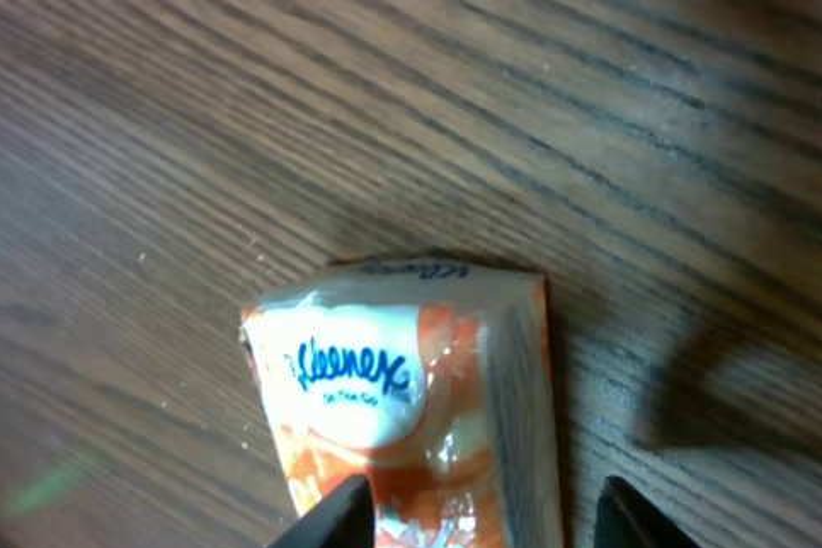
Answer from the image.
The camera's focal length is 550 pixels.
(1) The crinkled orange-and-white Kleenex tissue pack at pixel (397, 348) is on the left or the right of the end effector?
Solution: left
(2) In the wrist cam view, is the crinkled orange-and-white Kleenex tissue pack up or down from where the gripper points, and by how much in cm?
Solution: 3.0 up
